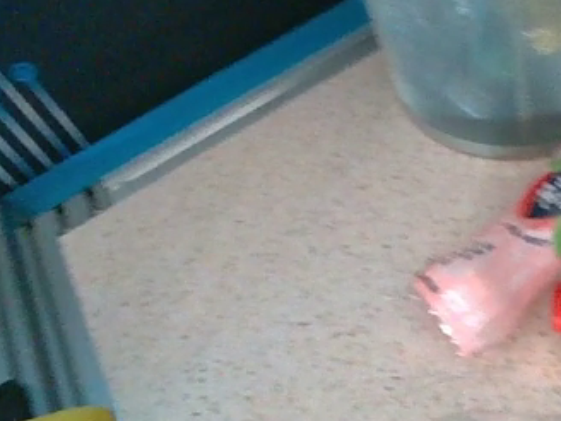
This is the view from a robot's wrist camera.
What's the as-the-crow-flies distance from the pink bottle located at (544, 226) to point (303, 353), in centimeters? About 17.7 centimeters.
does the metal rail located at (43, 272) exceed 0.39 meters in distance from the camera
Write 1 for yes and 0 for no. 1
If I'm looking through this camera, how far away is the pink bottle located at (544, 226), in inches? About 14.6 inches.
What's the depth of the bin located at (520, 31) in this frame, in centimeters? About 37.6 centimeters.
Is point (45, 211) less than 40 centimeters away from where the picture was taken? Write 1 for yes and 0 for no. 0
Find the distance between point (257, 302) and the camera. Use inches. About 19.1 inches.
